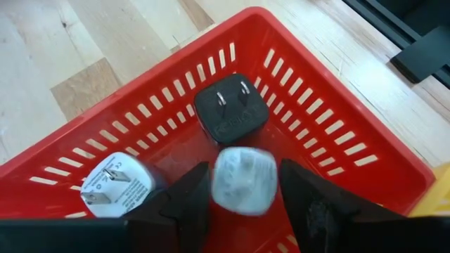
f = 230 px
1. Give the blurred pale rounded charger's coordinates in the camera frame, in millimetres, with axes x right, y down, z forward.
(7, 22, 99)
